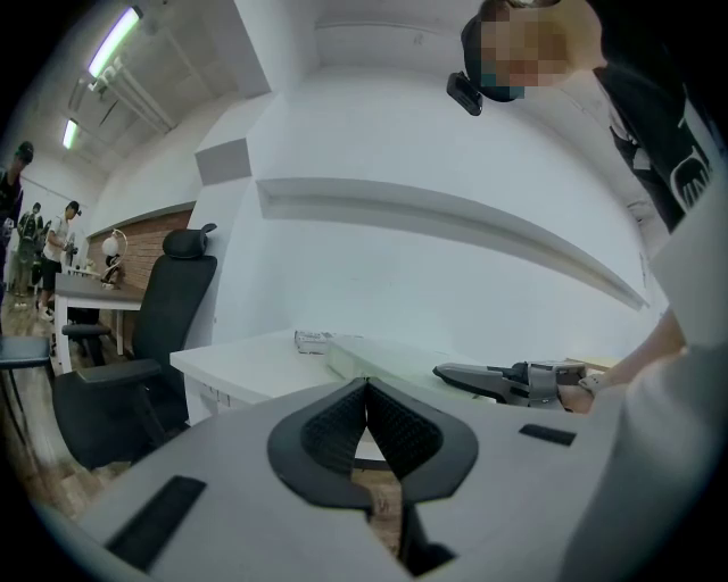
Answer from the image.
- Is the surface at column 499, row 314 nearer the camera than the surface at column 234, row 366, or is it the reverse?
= surface at column 234, row 366
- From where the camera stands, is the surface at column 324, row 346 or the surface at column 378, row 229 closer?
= surface at column 324, row 346
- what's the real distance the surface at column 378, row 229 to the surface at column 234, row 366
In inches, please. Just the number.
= 31.7
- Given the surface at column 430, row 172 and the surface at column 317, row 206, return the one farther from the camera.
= surface at column 317, row 206
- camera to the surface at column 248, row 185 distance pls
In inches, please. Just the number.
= 27.5
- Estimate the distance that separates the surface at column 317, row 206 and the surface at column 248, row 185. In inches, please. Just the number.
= 15.1
